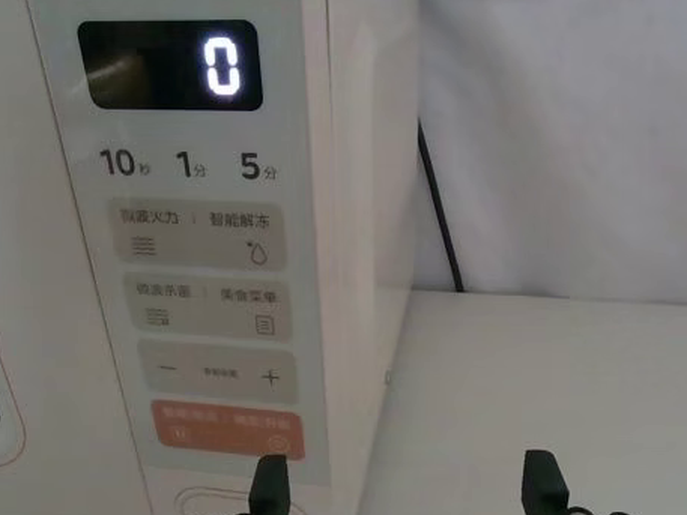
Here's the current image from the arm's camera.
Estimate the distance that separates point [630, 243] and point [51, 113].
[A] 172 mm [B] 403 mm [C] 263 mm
B

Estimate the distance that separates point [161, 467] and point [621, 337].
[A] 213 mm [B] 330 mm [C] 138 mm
B

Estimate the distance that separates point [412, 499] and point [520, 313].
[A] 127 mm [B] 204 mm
B

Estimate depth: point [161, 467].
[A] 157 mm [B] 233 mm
B

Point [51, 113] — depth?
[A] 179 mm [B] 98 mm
A

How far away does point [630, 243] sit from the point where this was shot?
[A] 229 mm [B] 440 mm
B

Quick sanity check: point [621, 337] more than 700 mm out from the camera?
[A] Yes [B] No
B

